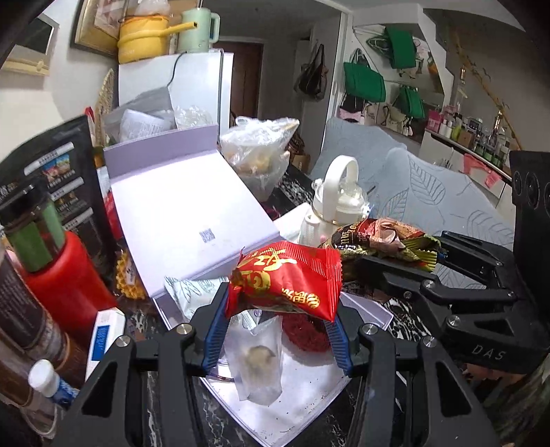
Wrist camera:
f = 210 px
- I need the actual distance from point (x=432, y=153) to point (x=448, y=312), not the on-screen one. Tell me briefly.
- From point (x=432, y=153) to point (x=448, y=312) it is 69 inches.
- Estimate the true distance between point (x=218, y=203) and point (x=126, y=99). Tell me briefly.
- The Euclidean distance from point (x=218, y=203) to point (x=126, y=99) measures 30 inches.
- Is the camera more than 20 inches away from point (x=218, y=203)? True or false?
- False.
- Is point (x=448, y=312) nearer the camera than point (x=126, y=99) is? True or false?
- True.
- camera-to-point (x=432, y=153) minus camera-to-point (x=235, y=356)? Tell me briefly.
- Subtracting the depth of point (x=235, y=356) from that of point (x=432, y=153) gives 42 inches.
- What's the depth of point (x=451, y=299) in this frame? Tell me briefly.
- Along the camera's viewing axis, point (x=451, y=299) is 3 inches out.
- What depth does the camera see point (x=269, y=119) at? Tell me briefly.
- In this image, the depth of point (x=269, y=119) is roughly 130 inches.
